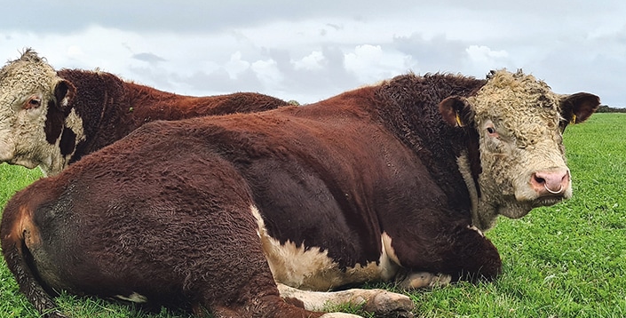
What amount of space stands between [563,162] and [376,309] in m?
2.07

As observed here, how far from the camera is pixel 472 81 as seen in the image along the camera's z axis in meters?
6.22

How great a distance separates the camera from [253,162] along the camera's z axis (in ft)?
15.2

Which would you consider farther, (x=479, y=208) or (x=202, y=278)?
(x=479, y=208)

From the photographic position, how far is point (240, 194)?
14.2 ft

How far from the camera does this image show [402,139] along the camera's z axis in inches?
229

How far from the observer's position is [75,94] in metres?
7.97

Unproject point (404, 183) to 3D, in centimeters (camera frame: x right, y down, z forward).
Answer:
(78, 21, 537)

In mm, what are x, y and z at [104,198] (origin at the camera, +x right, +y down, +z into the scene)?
(-1392, 264, 4094)

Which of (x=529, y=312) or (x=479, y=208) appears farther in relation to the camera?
(x=479, y=208)

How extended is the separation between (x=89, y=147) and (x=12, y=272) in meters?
3.89

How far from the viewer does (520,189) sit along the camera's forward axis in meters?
5.14

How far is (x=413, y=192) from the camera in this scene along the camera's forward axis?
537cm

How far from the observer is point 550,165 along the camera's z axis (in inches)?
196

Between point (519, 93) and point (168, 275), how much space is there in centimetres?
334

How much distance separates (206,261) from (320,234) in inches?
42.8

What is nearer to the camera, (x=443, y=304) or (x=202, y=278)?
(x=202, y=278)

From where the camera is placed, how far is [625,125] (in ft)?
108

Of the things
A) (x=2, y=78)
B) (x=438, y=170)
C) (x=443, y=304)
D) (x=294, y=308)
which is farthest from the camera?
(x=2, y=78)

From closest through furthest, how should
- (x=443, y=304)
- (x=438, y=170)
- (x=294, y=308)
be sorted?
(x=294, y=308) < (x=443, y=304) < (x=438, y=170)

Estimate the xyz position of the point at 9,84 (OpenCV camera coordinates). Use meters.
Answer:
(-3.84, -0.94, 7.71)

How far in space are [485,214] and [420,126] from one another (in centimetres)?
100

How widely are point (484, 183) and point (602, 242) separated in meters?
2.29
